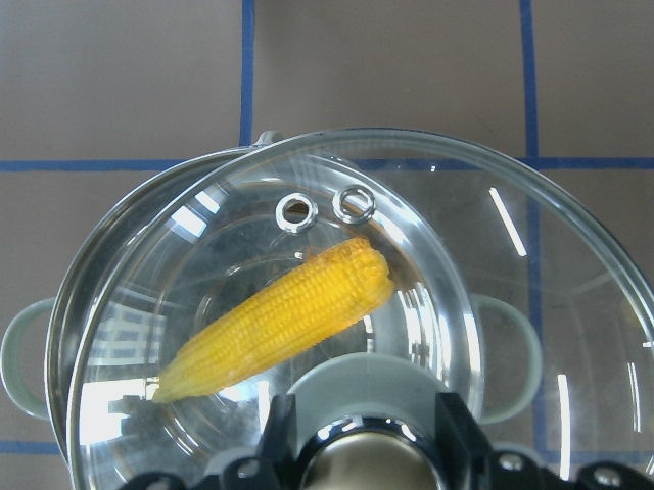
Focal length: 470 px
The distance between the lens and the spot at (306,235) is 271 millimeters.
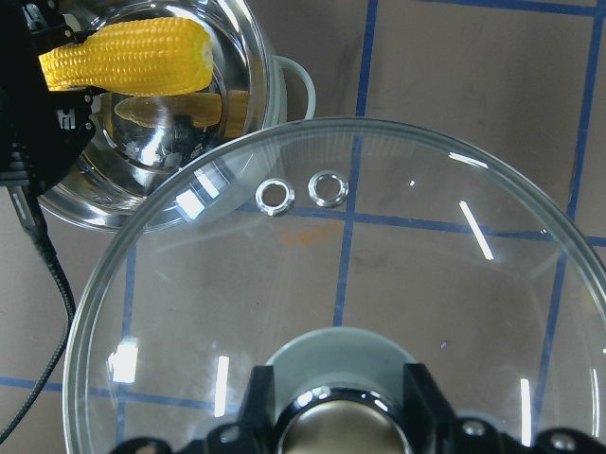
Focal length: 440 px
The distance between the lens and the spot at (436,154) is 214 millimeters.
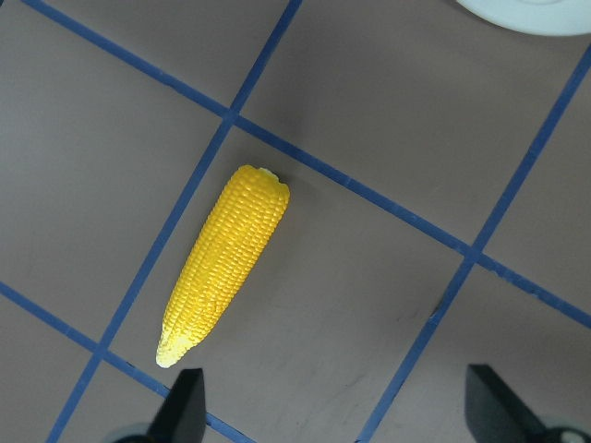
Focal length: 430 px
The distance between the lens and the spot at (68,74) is 381 millimeters.
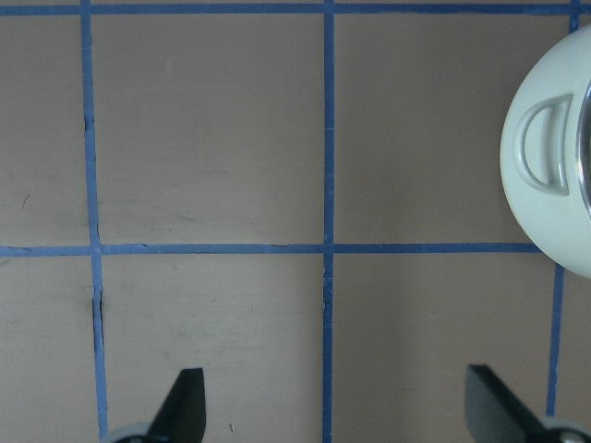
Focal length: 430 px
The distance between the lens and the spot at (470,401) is 141 millimeters.
